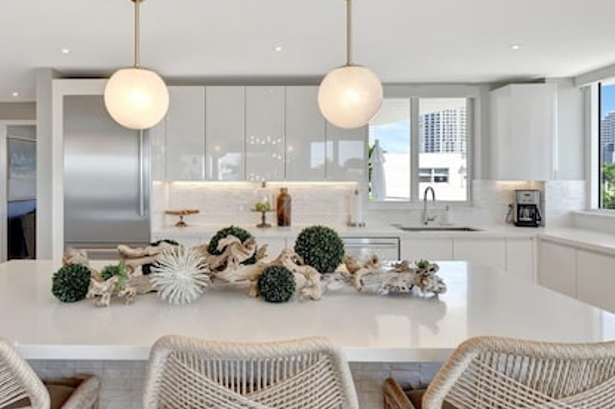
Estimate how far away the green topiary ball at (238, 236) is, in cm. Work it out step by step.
Edge pixels: (207, 251), (253, 237)
True span ≈ 20.6 cm
Apparent span = √((253 - 207)² + (251 - 237)²) = 48 px
Focal length ≈ 440 px
Distance from the camera = focal length · true span / apparent span = 440 · 20.6 / 48 = 188.8 cm
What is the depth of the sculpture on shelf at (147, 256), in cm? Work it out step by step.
Edge pixels: (117, 253), (180, 245)
True span ≈ 25.6 cm
Apparent span = √((180 - 117)² + (253 - 245)²) = 64 px
Distance from the camera = focal length · true span / apparent span = 440 · 25.6 / 64 = 176.0 cm
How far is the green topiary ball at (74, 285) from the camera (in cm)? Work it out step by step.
Edge pixels: (51, 282), (90, 282)
True span ≈ 14.1 cm
Apparent span = 90 - 51 = 39 px
Distance from the camera = focal length · true span / apparent span = 440 · 14.1 / 39 = 159.1 cm
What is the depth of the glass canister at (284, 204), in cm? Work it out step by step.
Edge pixels: (283, 187), (283, 227)
True span ≈ 38.6 cm
Apparent span = 227 - 187 = 40 px
Distance from the camera = focal length · true span / apparent span = 440 · 38.6 / 40 = 424.6 cm
